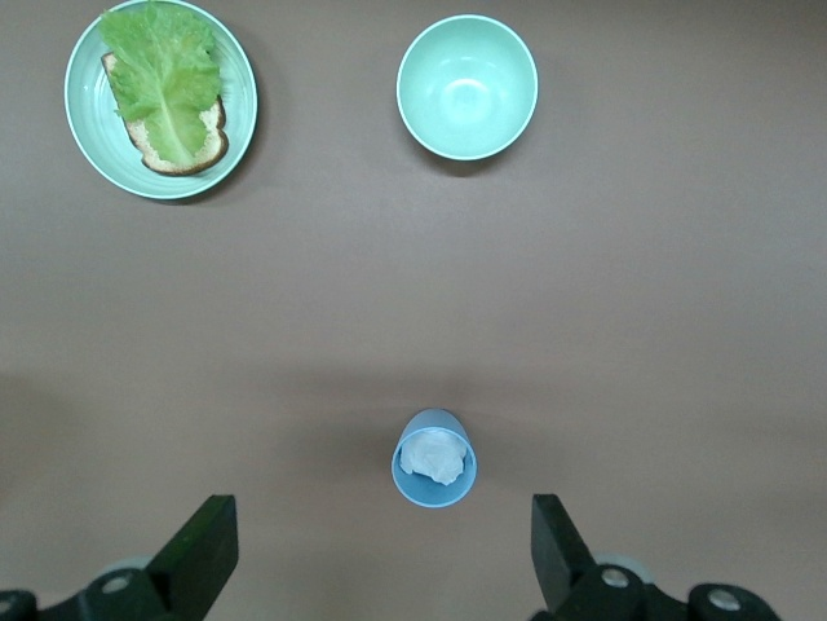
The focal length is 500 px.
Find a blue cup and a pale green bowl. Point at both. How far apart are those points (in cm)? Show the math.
Blue cup: pixel (418, 488), depth ≈ 50.3 cm
Pale green bowl: pixel (467, 80), depth ≈ 51.8 cm
Gap in the image plane ≈ 42.0 cm
Depth gap = 51.8 - 50.3 = 1.5 cm
Total distance = sqrt(gap in the image plane^2 + depth gap^2) = sqrt(42.0^2 + 1.5^2) = 42.0 cm
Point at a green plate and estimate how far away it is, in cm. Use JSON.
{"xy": [98, 130], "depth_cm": 53.2}
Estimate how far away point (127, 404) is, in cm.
57.5
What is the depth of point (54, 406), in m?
0.577
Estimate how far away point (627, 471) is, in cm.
57.0
